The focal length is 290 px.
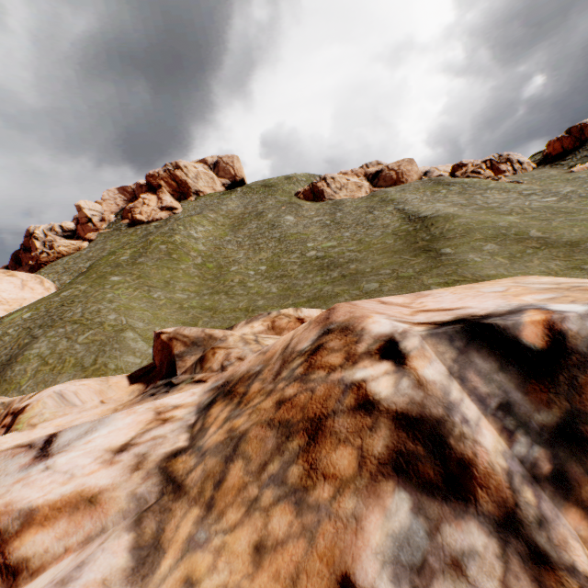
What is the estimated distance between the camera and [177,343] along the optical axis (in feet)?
45.4

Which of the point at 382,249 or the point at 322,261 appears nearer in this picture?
the point at 382,249

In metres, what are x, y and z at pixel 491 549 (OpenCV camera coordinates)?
(1.34, 1.74, 2.00)

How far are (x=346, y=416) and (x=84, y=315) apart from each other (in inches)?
951

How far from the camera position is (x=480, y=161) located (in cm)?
5222

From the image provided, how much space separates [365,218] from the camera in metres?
40.1

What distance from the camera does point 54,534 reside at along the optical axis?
2.90 meters

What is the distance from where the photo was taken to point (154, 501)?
304cm

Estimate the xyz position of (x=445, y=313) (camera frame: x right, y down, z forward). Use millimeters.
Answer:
(1949, 255, 3791)

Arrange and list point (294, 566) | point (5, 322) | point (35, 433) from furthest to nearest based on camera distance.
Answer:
point (5, 322) → point (35, 433) → point (294, 566)

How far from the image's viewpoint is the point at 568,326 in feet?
9.48

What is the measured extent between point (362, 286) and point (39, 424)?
18831 mm

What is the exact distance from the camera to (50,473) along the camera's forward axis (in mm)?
3398

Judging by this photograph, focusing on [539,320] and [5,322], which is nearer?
[539,320]

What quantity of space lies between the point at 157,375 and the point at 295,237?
28.9 meters

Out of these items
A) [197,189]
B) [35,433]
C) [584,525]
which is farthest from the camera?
[197,189]

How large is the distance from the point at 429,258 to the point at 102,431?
72.4 ft

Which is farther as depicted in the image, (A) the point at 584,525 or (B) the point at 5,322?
(B) the point at 5,322

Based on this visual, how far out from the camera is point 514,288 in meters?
4.95

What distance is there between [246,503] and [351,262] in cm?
2573

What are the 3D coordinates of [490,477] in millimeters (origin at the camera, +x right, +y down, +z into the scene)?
(1549, 1448, 2322)

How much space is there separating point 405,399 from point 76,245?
75674mm

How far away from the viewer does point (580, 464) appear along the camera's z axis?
2.42 m
